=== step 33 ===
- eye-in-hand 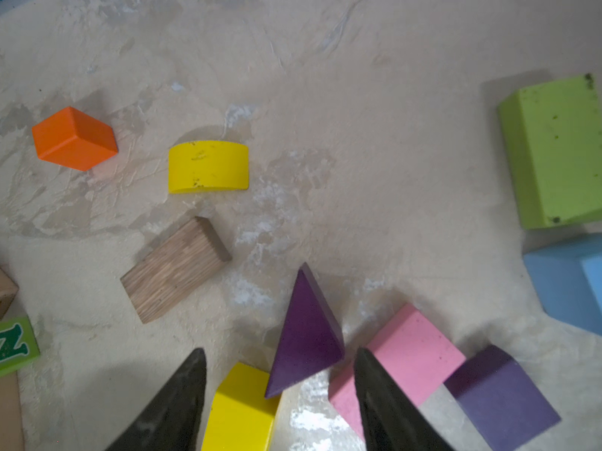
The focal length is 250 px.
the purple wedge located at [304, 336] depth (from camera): 0.12 meters.
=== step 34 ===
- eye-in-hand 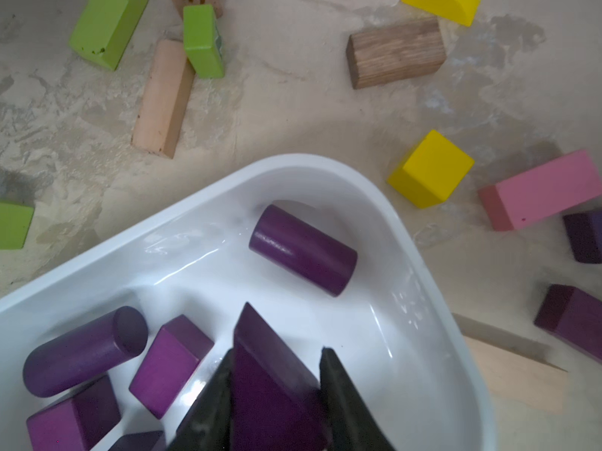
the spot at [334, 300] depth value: 0.17 meters.
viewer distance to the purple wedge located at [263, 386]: 0.08 meters.
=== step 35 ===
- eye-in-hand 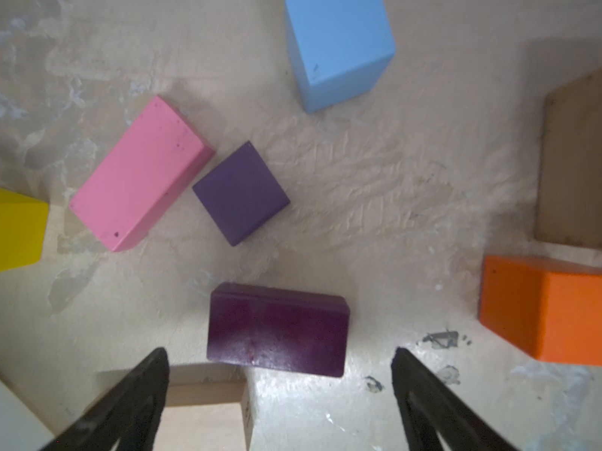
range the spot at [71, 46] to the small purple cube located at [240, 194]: 0.11 meters.
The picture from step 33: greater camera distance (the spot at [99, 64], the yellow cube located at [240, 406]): The spot at [99, 64].
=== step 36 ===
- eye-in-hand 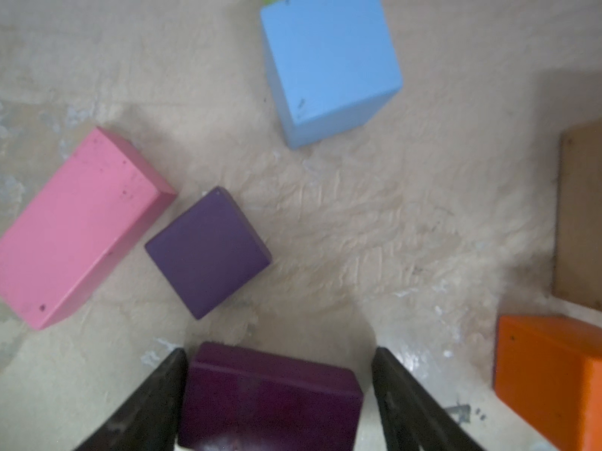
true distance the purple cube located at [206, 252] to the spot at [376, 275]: 0.06 meters.
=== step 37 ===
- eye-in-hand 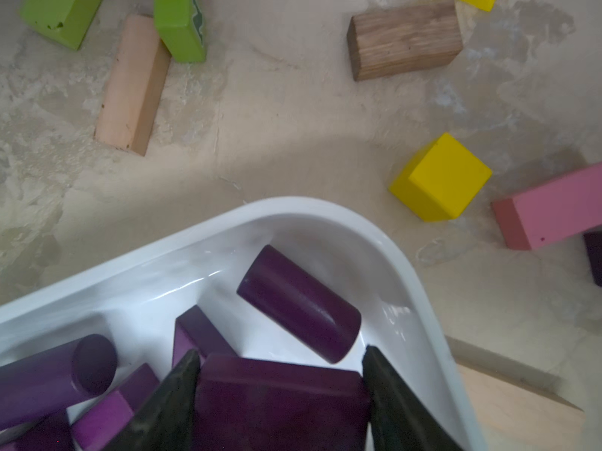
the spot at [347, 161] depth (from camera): 0.16 meters.
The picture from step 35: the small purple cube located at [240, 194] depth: 0.10 meters.
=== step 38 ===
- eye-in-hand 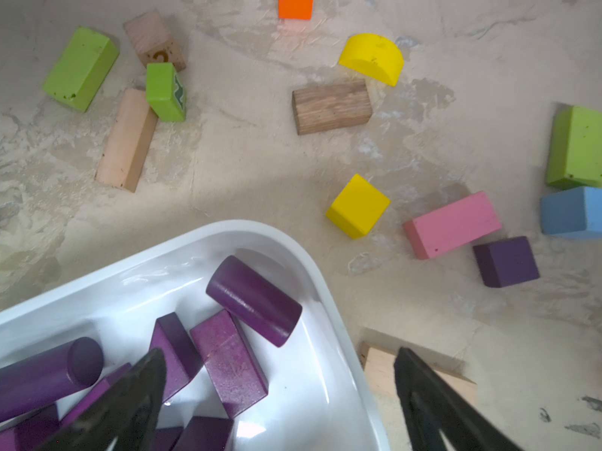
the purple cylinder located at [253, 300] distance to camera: 0.16 meters.
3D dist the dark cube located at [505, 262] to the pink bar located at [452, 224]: 0.05 meters.
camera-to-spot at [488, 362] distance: 0.20 meters.
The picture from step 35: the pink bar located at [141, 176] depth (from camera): 0.10 meters.
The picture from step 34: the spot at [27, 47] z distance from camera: 0.19 meters.
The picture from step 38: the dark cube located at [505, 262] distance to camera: 0.20 meters.
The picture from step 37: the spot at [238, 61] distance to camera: 0.16 meters.
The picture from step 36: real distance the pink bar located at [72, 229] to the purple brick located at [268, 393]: 0.08 meters.
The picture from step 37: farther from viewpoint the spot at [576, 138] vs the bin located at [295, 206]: The spot at [576, 138].
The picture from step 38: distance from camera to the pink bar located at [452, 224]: 0.20 meters.
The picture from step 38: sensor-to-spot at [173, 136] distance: 0.21 meters.
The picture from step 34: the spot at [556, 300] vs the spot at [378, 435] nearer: The spot at [378, 435].
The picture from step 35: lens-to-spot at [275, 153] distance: 0.12 meters.
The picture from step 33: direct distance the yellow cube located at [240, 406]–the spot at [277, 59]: 0.18 meters.
